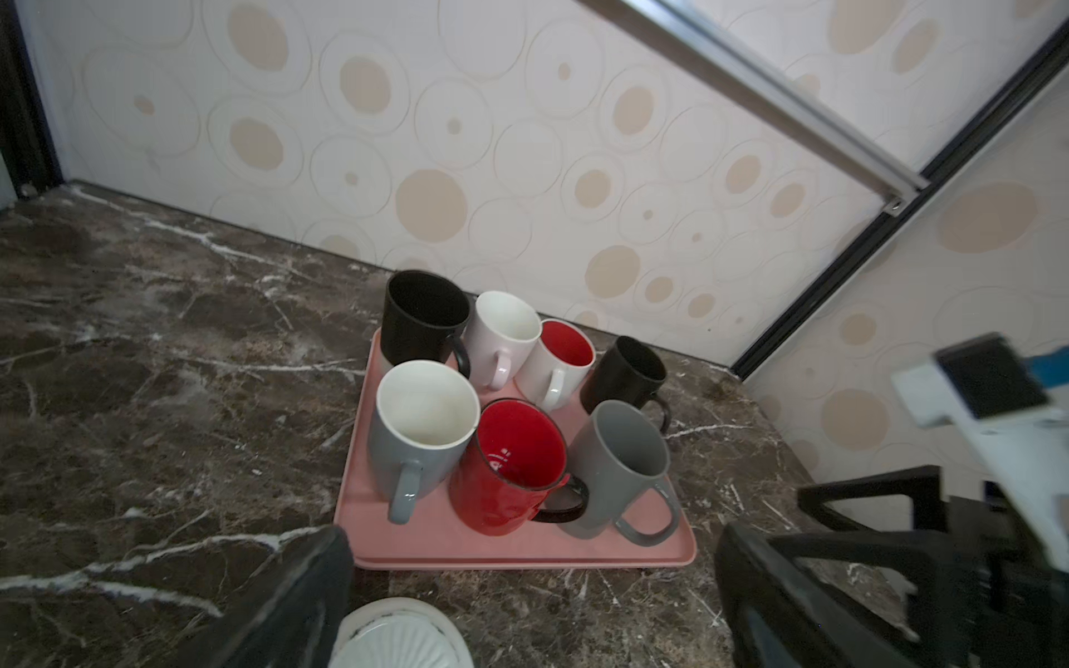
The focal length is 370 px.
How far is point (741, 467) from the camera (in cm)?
59.1
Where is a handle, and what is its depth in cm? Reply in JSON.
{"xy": [643, 539], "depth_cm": 35.9}
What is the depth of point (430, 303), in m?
0.420
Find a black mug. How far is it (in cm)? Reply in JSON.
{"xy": [428, 307], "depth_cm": 42.1}
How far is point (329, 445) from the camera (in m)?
0.342
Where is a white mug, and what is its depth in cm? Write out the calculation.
Pixel: (503, 316)
Opposite edges: (483, 387), (515, 297)
Apparent size = √((515 - 483)² + (387 - 297)²) = 96 px
Real size ≈ 10.8 cm
Distance = focal length · real size / apparent size = 370 · 10.8 / 96 = 41.6 cm
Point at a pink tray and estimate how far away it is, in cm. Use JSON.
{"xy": [436, 544], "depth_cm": 31.8}
